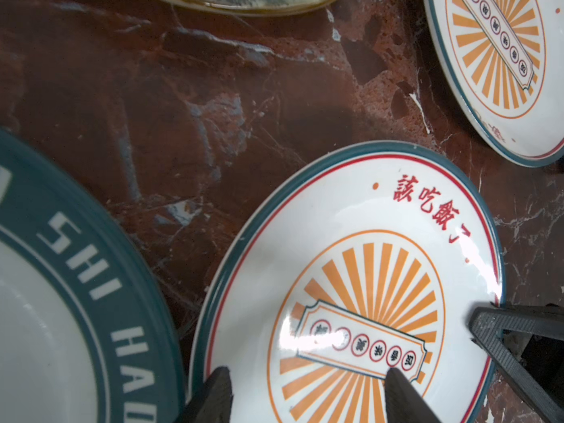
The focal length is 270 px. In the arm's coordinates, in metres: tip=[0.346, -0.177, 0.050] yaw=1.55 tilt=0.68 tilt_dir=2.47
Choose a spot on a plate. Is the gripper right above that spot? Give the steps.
Plate: pixel (359, 267)
Where the gripper would land: (277, 353)
Offset right in the picture ~ 0.045 m
Offset up in the picture ~ 0.036 m
Picture right, in the arm's axes = (cos(yaw), sin(yaw)) = (cos(1.55), sin(1.55)) = (0.021, 1.000)
Picture up, in the arm's axes = (-sin(yaw), cos(yaw)) = (-1.000, 0.021)
Move = offset right * picture right + offset up * picture up = 0.045 * (0.021, 1.000) + 0.036 * (-1.000, 0.021) = (-0.035, 0.046) m
Goal = tip + move = (0.346, -0.177) + (-0.035, 0.046) = (0.311, -0.131) m
Distance to move = sqrt((-0.035)**2 + 0.046**2) = 0.058 m
Lined up (within 0.02 m)? 0.058 >= 0.02, so no
